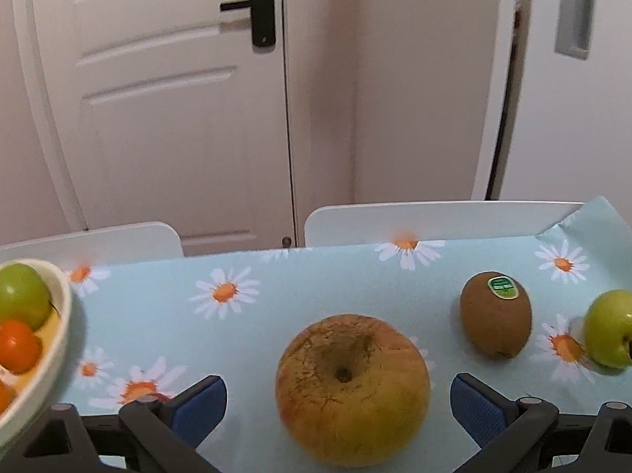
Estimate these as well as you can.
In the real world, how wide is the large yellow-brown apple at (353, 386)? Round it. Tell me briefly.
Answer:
Looks like 7 cm.
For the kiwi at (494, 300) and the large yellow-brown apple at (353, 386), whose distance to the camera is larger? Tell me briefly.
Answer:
The kiwi lies farther out.
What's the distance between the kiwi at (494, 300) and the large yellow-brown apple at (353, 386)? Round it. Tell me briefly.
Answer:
Straight line: 12 cm.
